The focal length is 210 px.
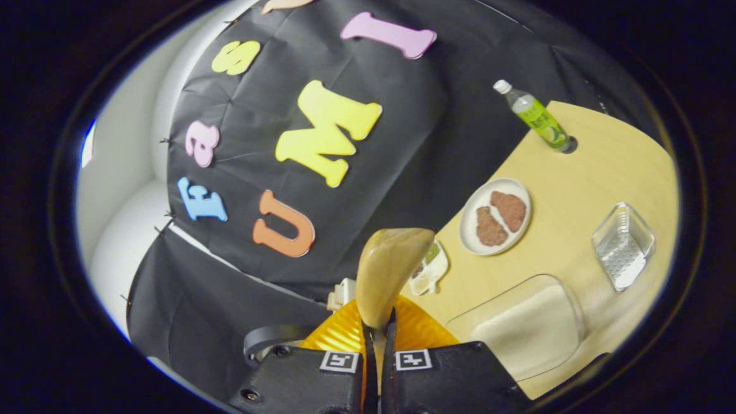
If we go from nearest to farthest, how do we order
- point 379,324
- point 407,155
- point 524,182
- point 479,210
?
point 379,324
point 524,182
point 479,210
point 407,155

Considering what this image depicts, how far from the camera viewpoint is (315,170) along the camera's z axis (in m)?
0.695

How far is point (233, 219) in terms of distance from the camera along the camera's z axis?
821mm

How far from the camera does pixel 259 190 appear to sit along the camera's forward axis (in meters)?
0.766

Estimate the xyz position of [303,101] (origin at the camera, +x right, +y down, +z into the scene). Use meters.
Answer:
(-0.218, -0.402, 0.572)

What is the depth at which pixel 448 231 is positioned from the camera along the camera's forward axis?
0.567 m

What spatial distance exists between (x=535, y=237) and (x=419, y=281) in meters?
0.363

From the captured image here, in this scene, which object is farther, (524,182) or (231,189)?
(231,189)

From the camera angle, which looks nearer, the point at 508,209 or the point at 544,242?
the point at 544,242

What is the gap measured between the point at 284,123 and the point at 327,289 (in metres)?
0.861

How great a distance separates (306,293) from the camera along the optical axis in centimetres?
94.5

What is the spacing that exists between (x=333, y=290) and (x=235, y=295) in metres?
0.597

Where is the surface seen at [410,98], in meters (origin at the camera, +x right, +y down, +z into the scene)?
(0.123, -0.369, 0.515)

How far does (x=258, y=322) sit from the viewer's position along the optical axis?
0.907 m

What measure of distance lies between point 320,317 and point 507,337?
0.962 metres

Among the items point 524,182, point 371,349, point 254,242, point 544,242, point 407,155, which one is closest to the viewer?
point 371,349

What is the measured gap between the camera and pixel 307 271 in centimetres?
88.6

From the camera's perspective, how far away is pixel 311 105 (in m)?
0.578

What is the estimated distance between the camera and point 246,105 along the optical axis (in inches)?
23.01

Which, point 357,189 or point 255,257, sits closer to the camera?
point 357,189

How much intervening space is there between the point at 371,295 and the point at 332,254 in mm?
805

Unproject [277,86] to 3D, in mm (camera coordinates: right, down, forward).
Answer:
(-325, -485, 546)

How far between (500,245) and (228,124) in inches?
39.92
